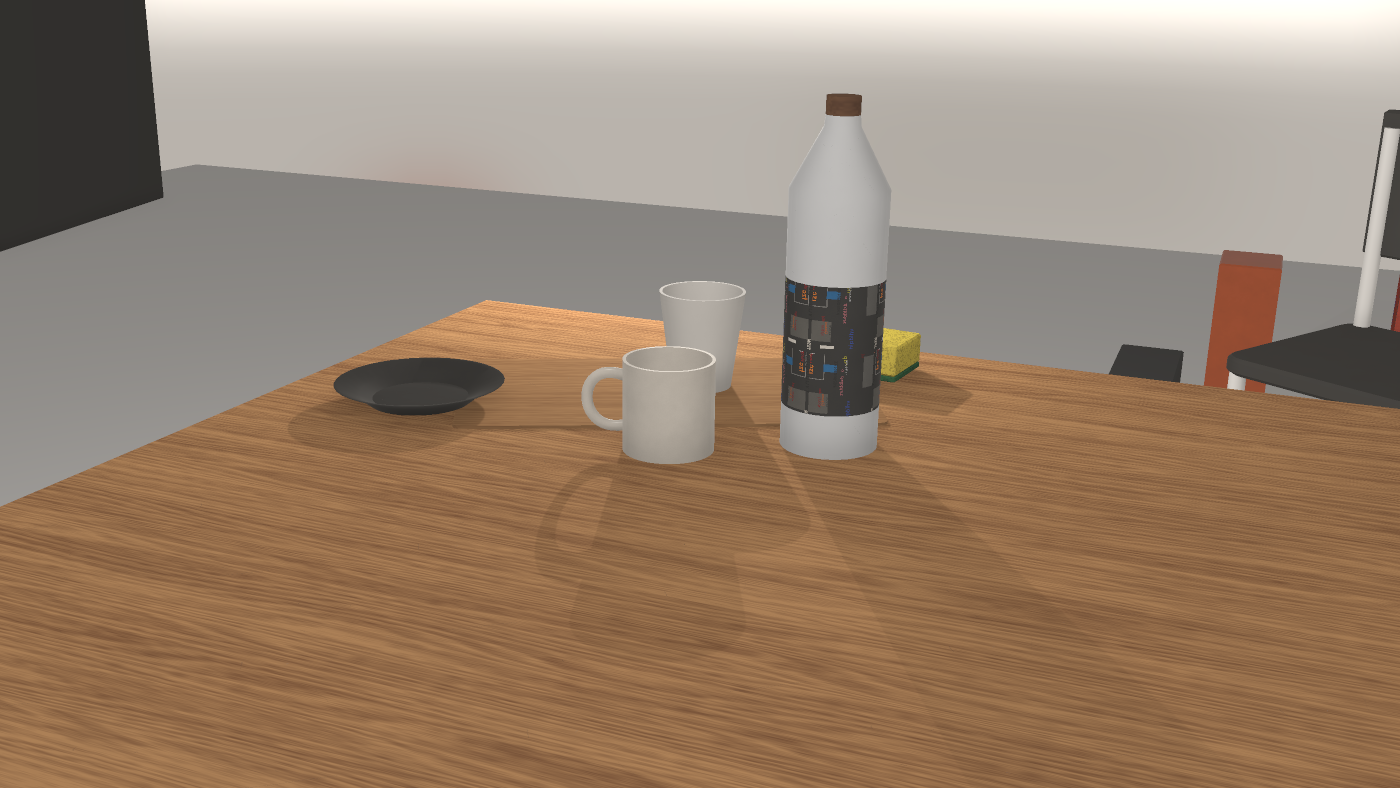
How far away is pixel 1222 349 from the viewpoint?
140.92 inches

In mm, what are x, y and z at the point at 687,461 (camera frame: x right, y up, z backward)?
(-11, -59, -1247)

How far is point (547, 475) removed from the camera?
121.2cm

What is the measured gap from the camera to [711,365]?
1.241 meters

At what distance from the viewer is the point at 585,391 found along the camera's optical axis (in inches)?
49.87

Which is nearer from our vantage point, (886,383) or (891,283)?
(886,383)

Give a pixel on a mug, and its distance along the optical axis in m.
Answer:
(661, 404), 1.228 m

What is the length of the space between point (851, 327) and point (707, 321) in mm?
210

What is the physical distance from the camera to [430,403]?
1.372 metres

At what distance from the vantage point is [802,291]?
1229mm

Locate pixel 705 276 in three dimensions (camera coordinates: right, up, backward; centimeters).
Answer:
(1.9, 41.0, -500.2)

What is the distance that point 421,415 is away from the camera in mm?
1349

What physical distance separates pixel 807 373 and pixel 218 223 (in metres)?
4.999

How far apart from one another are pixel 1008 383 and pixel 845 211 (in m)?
0.384

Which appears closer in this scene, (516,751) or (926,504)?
(516,751)

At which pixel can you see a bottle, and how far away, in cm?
(835,291), 121.6 cm

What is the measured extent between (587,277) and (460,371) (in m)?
3.535

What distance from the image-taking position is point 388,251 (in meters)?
5.308
